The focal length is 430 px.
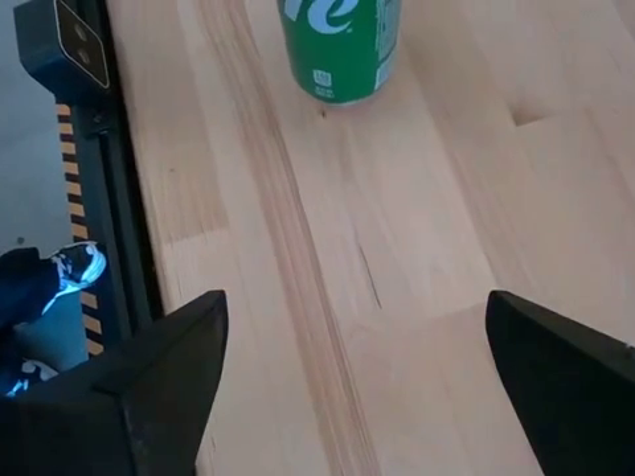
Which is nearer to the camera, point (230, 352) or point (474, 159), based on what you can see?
point (230, 352)

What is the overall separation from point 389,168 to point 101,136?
0.191m

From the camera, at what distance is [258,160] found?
0.909 ft

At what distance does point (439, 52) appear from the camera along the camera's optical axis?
278 mm

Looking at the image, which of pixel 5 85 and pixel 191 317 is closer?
pixel 191 317

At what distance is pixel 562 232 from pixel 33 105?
4.740ft

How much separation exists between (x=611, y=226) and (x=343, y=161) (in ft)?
0.531

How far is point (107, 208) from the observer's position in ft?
0.902

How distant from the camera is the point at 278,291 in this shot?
0.257 m

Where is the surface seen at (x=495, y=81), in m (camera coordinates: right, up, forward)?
(0.114, 0.100, 0.270)

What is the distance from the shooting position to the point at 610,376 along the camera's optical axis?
0.065m

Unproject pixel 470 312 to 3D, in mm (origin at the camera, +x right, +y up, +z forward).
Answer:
(87, -42, 241)

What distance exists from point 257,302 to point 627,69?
0.272 metres

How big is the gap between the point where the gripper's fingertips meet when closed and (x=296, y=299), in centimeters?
14.9

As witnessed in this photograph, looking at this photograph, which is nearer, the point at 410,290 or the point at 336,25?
the point at 336,25

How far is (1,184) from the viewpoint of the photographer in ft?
3.954

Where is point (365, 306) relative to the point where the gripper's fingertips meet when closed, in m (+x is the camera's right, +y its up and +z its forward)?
(0.015, -0.021, 0.140)

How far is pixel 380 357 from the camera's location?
24.2cm

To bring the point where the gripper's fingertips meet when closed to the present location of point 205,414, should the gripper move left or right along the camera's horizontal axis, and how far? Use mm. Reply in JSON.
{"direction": "left", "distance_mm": 33}

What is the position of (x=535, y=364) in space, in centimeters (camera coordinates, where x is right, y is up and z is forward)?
(4.4, -2.5, 8.4)

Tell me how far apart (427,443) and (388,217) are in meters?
0.128

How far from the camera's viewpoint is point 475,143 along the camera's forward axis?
26.2 cm

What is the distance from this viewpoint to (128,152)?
0.946ft

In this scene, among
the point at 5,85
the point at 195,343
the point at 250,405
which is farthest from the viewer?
the point at 5,85

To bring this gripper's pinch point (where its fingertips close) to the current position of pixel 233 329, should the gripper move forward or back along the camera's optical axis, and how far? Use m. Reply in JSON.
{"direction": "back", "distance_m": 0.019}

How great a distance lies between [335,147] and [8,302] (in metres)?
0.857

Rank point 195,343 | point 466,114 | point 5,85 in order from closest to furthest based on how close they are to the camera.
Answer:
point 195,343, point 466,114, point 5,85
